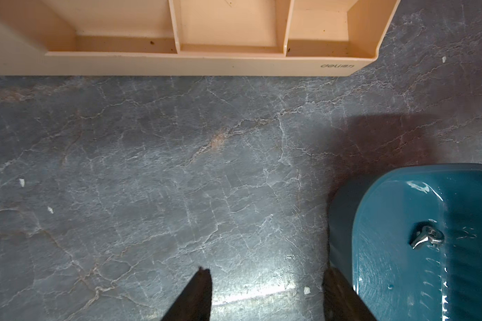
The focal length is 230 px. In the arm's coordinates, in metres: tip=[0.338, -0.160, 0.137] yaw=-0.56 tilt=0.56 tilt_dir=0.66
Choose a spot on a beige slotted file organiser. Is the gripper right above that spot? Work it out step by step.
Beige slotted file organiser: pixel (46, 8)
Where the gripper would land: (238, 213)
Offset right in the picture ≈ -0.127 m
Offset up in the picture ≈ 0.137 m
Picture right, in the arm's axes = (cos(yaw), sin(yaw)) = (cos(-0.56), sin(-0.56)) = (0.847, -0.531)
Picture up, in the arm's axes = (-sin(yaw), cos(yaw)) = (0.531, 0.847)
Move = offset right × picture right + offset up × picture up = -0.127 × (0.847, -0.531) + 0.137 × (0.531, 0.847) = (-0.035, 0.183) m
Goal = tip + move = (0.338, -0.160) + (-0.035, 0.183) = (0.303, 0.023) m
Length of the move = √((-0.035)² + 0.183²) = 0.186 m
Lined up (within 0.02 m)? 0.186 ≥ 0.02, so no
